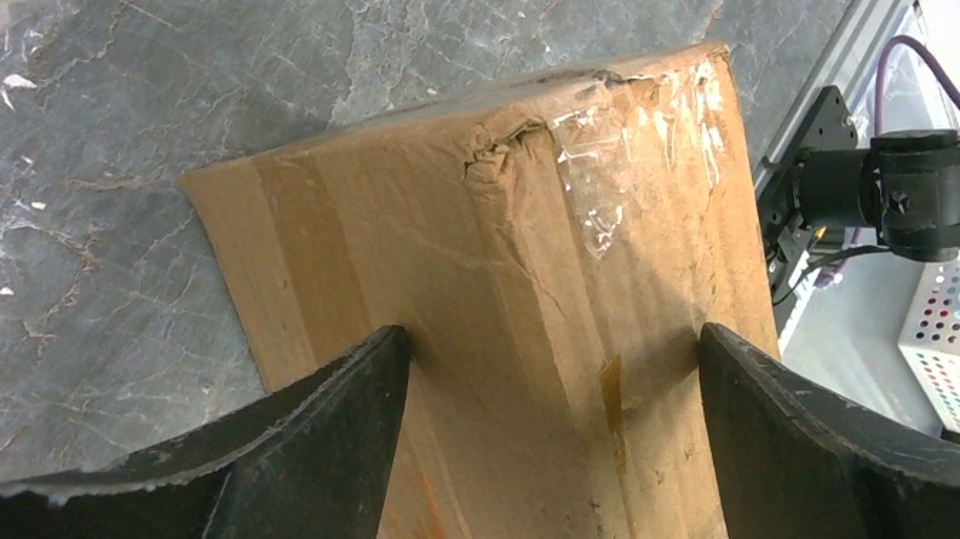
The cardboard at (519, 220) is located 0.049 m from the end effector's fingertips.
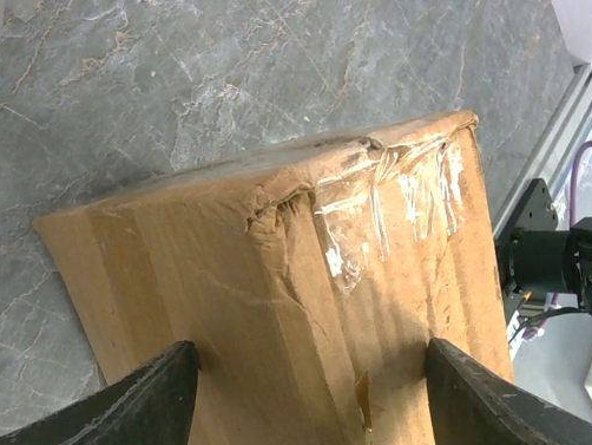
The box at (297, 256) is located 0.047 m from the end effector's fingertips.
